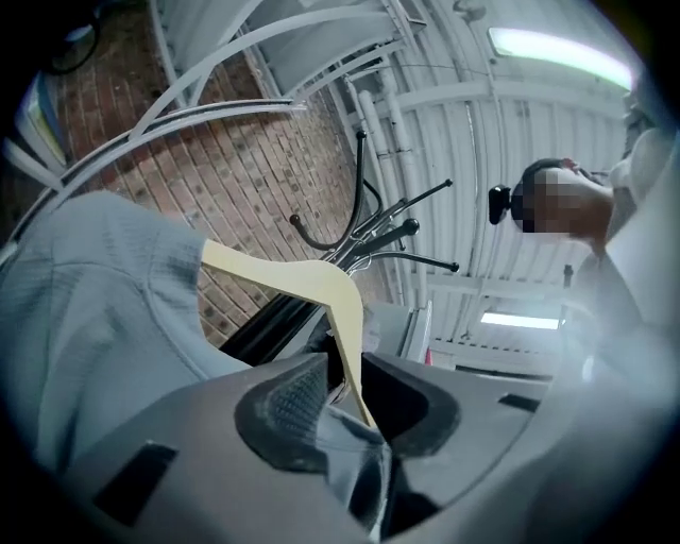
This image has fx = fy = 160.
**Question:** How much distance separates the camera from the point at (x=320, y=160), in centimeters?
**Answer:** 85.1cm

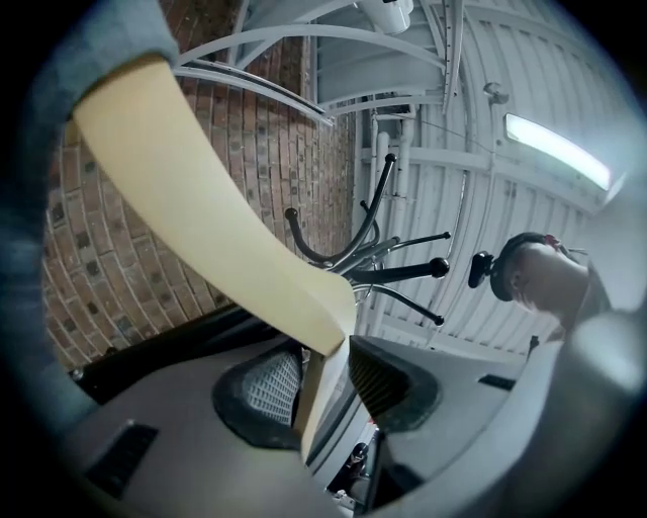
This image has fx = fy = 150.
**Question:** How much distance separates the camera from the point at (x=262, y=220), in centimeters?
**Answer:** 61.4cm

